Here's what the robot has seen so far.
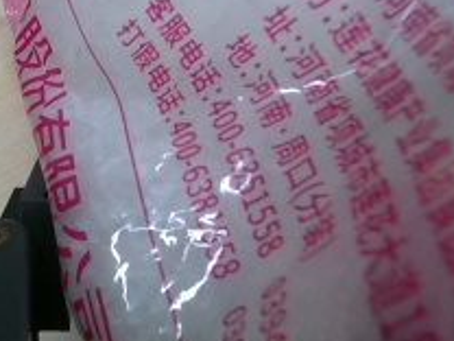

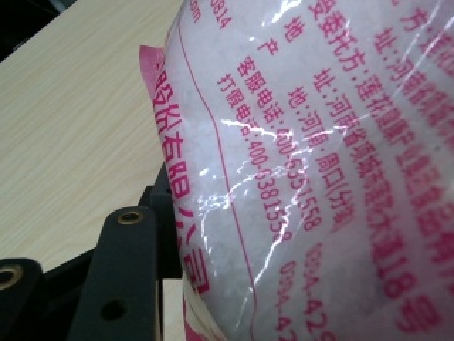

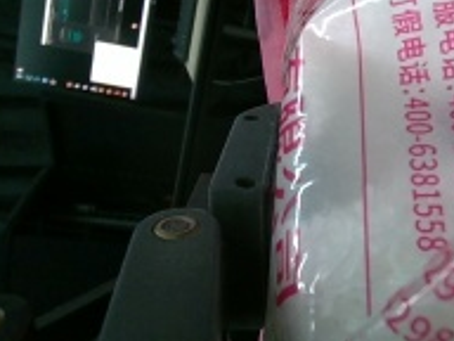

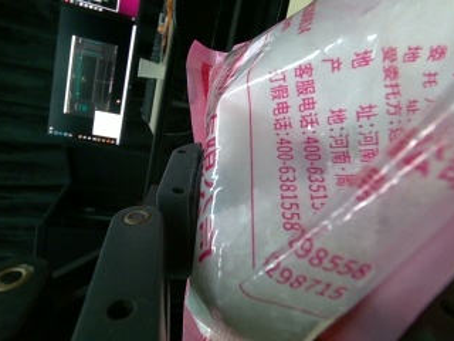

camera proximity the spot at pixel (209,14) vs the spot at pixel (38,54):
the spot at pixel (209,14)
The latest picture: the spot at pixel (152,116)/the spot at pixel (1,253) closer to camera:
the spot at pixel (152,116)
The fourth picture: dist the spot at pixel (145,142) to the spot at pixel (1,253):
127.0 centimeters
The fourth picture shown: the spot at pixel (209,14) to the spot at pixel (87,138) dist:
98.5 centimeters
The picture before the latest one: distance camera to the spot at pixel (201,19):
126.6 centimeters
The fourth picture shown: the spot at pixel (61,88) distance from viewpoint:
158.0 centimeters
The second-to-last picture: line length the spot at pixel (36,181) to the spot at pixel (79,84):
39.5 centimeters
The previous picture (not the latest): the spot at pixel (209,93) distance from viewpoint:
114.8 centimeters
